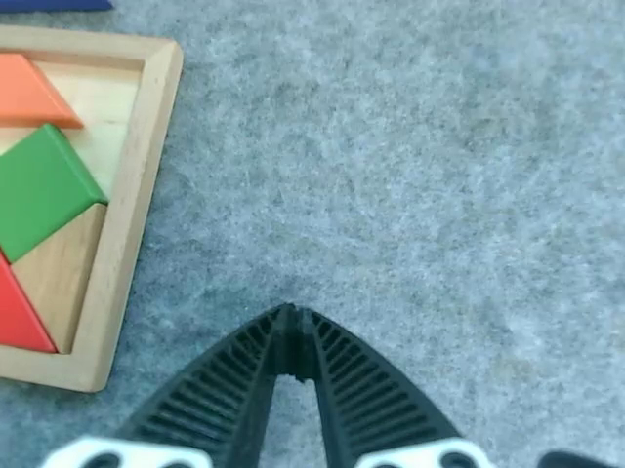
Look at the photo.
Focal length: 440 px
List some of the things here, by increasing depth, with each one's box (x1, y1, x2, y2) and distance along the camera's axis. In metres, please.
1. red wooden block: [0, 252, 57, 353], 0.137 m
2. natural wood triangle block: [12, 204, 106, 354], 0.140 m
3. green wooden block: [0, 125, 106, 263], 0.144 m
4. orange wooden block: [0, 54, 83, 129], 0.154 m
5. wooden puzzle tray: [0, 26, 183, 392], 0.156 m

